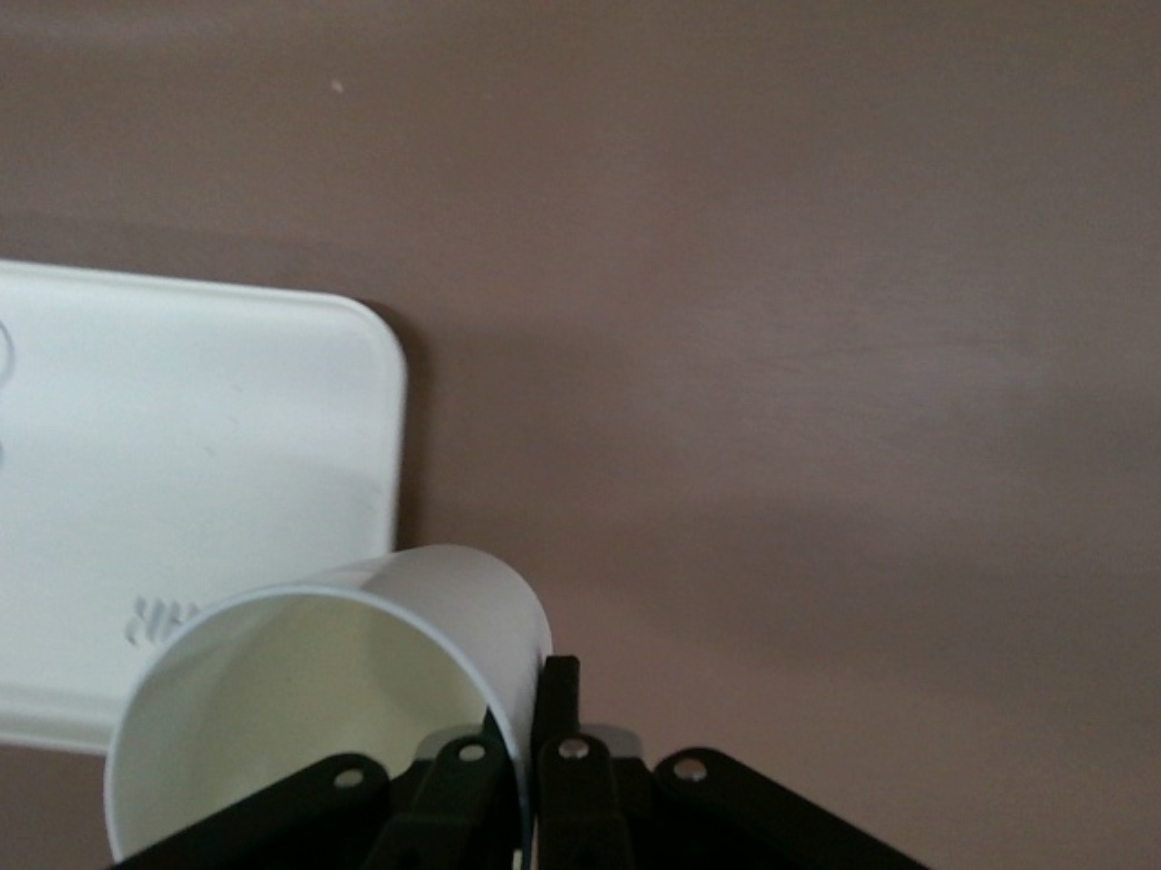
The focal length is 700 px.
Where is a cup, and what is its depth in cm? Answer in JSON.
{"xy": [369, 657], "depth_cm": 20.0}
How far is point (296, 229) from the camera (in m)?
0.305
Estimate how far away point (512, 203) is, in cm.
30.0
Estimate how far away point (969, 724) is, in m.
0.316
